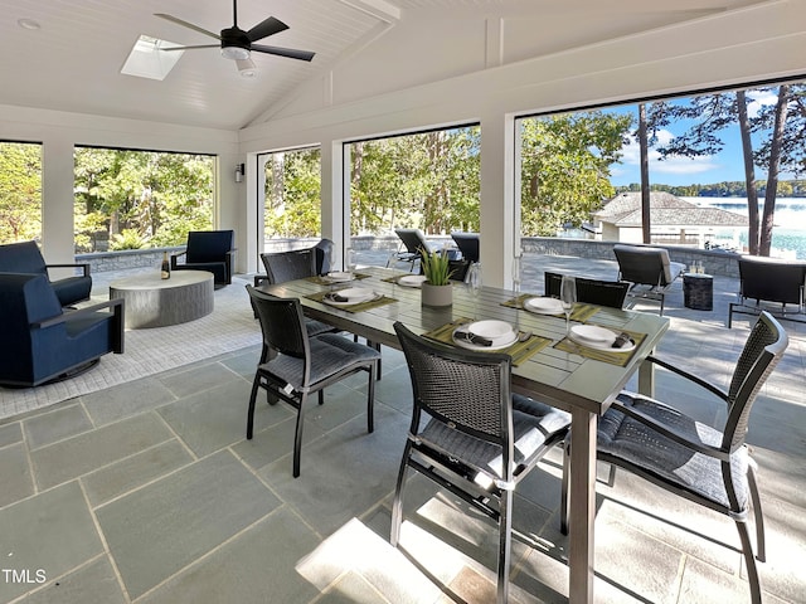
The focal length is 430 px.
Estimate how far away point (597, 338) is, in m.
1.854
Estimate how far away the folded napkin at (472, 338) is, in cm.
185.9
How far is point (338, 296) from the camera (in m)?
2.596
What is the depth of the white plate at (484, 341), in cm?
181.3
